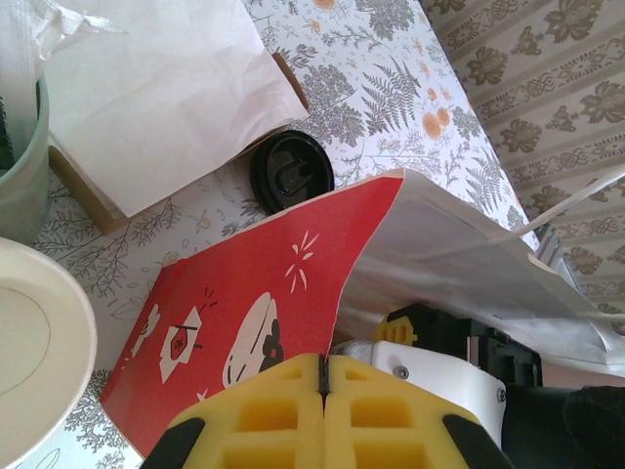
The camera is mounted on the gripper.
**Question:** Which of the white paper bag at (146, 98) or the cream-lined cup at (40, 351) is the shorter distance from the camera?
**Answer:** The cream-lined cup.

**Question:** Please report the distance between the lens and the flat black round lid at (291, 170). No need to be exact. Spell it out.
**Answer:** Thirty-nine centimetres.

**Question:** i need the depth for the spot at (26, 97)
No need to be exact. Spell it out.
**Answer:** Fourteen centimetres.

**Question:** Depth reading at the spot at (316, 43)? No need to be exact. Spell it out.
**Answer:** Forty-seven centimetres.

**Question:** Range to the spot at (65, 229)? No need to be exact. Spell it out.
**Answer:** Twenty-eight centimetres.

